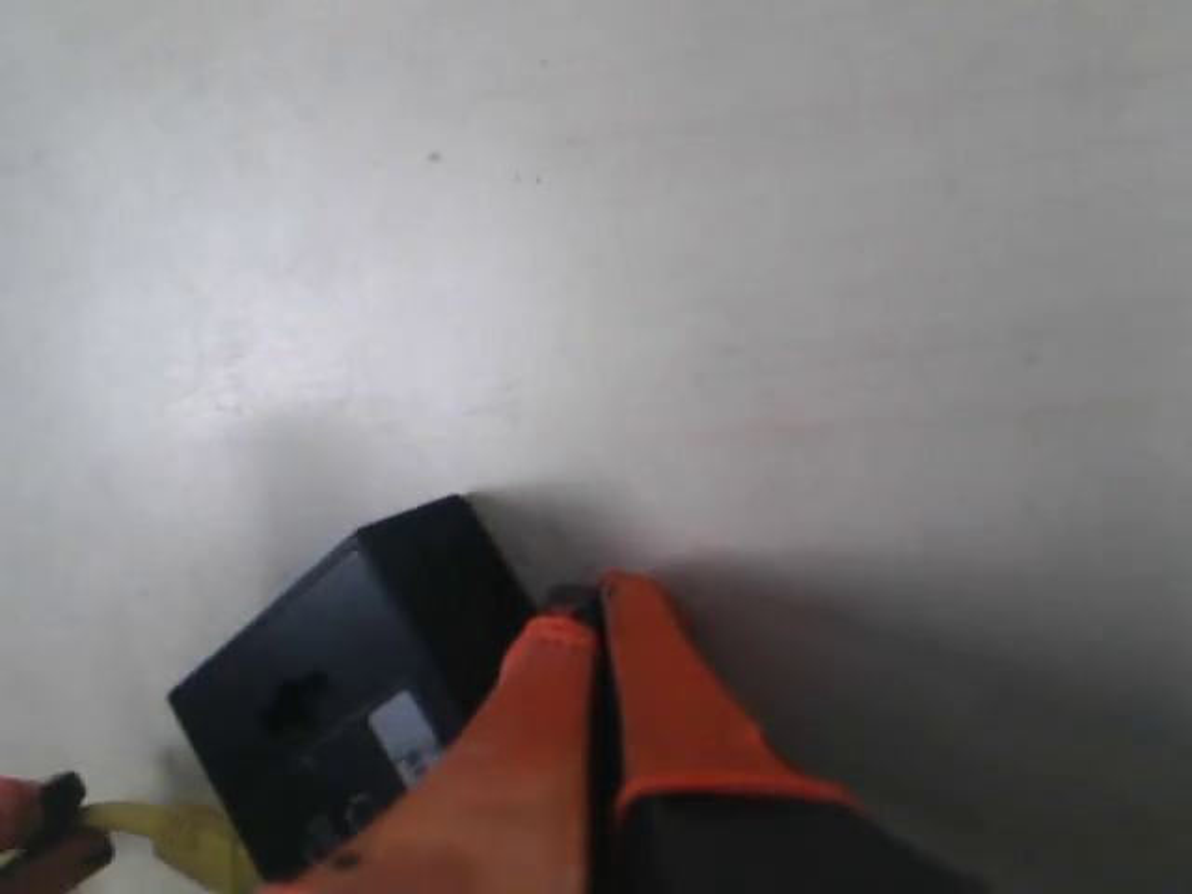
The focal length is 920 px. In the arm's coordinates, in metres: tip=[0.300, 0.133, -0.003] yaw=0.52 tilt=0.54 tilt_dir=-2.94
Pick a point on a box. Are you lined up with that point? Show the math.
Box: pixel (347, 673)
Going straight down, the gripper lands at: (657, 621)
Error right in the picture ≈ -0.029 m
Error up in the picture ≈ -0.001 m
Picture right, in the arm's axes = (cos(yaw), sin(yaw)) = (cos(0.52), sin(0.52)) = (0.868, 0.497)
Picture up, in the arm's axes = (-sin(yaw), cos(yaw)) = (-0.497, 0.868)
Move = error right × picture right + error up × picture up = -0.029 × (0.868, 0.497) + (-0.001) × (-0.497, 0.868) = (-0.025, -0.015) m
Goal = tip + move = (0.300, 0.133) + (-0.025, -0.015) = (0.275, 0.118) m
Length of the move = √((-0.025)² + (-0.015)²) = 0.029 m
Lined up (within 0.02 m)? 0.029 ≥ 0.02, so no
